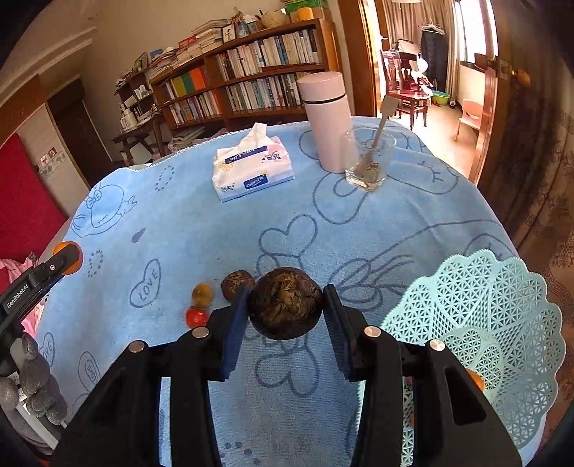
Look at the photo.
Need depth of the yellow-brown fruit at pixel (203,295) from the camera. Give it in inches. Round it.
Roughly 9 inches from the viewpoint.
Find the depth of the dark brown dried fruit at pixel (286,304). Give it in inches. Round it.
4 inches or so.
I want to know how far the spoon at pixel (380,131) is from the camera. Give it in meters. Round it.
The depth is 0.28 meters.
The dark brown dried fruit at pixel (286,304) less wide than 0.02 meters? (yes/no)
no
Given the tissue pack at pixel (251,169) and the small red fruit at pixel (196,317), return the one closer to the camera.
It looks like the small red fruit is nearer.
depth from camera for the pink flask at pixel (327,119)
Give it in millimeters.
Around 273 millimeters.
